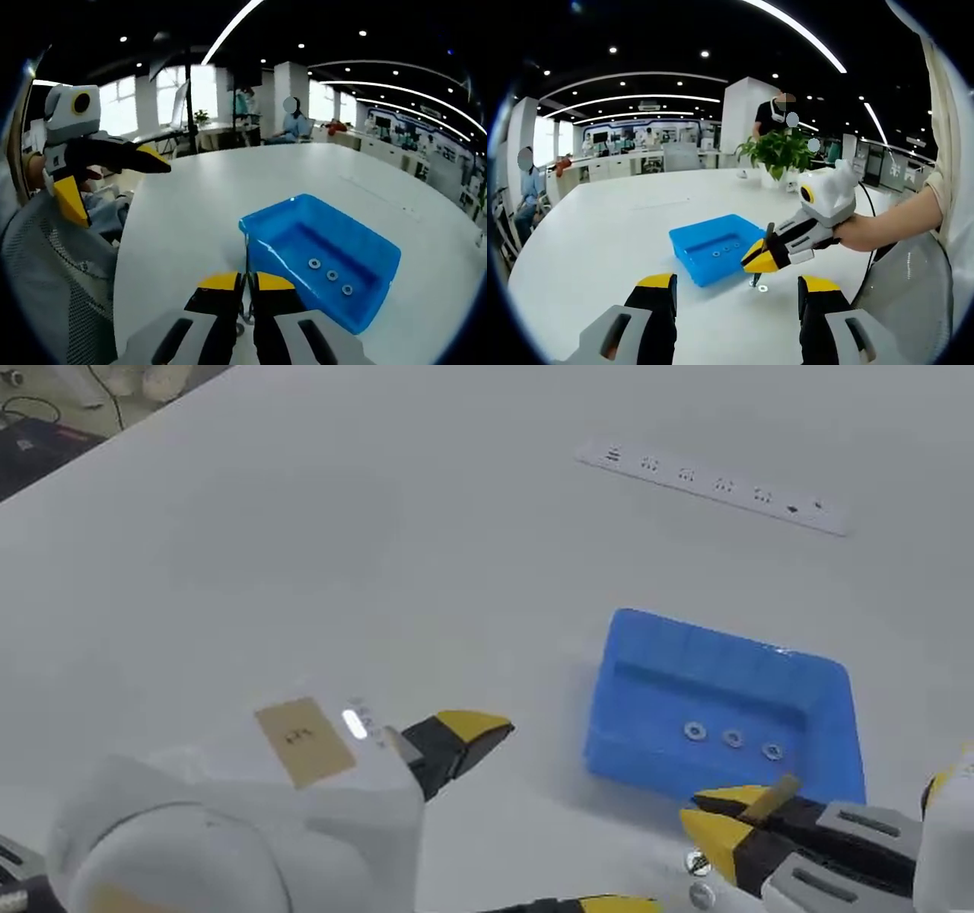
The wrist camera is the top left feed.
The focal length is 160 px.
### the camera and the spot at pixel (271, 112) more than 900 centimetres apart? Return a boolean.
false

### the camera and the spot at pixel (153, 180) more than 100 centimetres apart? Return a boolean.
false

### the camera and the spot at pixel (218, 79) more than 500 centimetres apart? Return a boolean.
false

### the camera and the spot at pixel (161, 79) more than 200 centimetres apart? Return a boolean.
true

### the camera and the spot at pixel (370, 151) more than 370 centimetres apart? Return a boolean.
false

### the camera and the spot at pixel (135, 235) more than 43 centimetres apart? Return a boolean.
false

